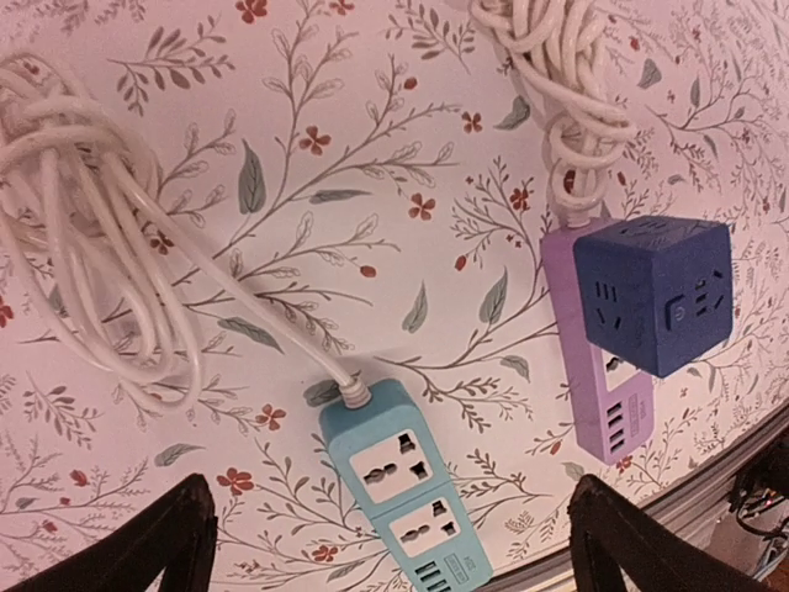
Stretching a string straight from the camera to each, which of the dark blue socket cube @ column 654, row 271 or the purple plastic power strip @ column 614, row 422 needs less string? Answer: the dark blue socket cube
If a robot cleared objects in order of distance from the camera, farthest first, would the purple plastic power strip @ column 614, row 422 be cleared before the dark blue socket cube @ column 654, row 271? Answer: yes
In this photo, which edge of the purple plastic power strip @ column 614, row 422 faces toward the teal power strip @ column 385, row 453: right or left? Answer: left
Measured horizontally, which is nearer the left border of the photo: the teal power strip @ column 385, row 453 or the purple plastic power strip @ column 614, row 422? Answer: the teal power strip
